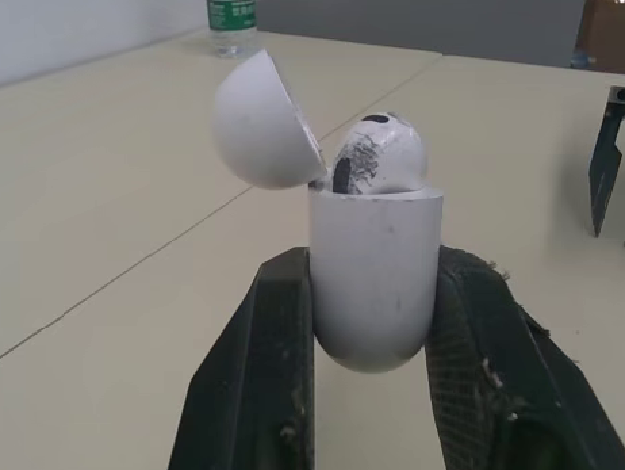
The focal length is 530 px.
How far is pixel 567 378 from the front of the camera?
64mm

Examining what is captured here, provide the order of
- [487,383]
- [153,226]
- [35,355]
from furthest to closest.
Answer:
[153,226] > [35,355] > [487,383]

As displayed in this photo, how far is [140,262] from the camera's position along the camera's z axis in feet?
1.026

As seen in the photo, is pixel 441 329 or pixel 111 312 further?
pixel 111 312

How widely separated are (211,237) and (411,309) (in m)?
0.265

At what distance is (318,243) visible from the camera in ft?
0.256

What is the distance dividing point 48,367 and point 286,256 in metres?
0.202

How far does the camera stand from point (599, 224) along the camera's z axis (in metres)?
0.315

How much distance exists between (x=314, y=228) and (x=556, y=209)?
0.309 m

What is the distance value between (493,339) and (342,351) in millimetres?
24

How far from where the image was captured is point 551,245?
0.308 meters

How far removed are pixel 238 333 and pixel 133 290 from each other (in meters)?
0.235

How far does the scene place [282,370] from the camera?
64mm

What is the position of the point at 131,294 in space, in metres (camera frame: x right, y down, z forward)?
(-0.096, 0.032, 0.286)

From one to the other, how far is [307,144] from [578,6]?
0.808m

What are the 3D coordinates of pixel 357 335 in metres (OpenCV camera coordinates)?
(0.007, 0.015, 0.078)

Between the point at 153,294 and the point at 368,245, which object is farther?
the point at 153,294

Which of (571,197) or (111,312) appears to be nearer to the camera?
(111,312)

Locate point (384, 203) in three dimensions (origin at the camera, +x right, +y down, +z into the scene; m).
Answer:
(0.010, -0.004, 0.071)

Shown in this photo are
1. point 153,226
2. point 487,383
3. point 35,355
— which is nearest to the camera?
point 487,383

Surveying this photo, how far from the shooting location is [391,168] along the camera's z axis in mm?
75

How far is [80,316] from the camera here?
27.2cm

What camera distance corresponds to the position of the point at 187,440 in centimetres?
6.0
